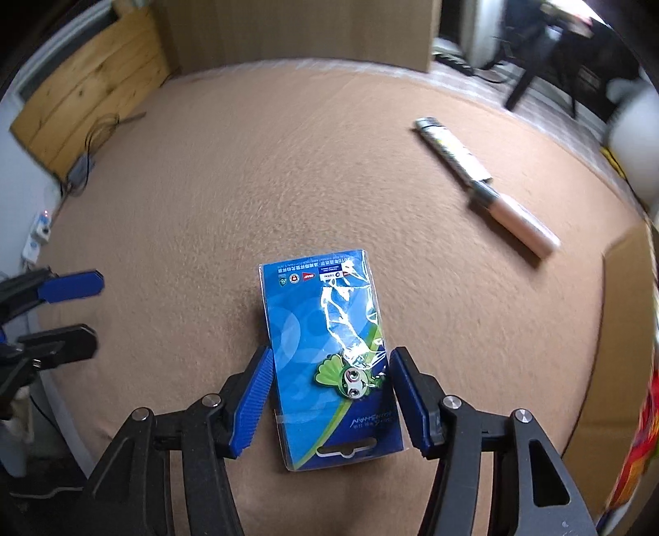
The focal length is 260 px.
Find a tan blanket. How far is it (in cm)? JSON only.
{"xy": [246, 185], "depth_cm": 18.6}
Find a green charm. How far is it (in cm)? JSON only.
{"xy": [333, 374], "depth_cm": 11.3}
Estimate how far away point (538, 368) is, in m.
0.114
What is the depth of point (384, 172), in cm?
17.2
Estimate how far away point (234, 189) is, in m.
0.186
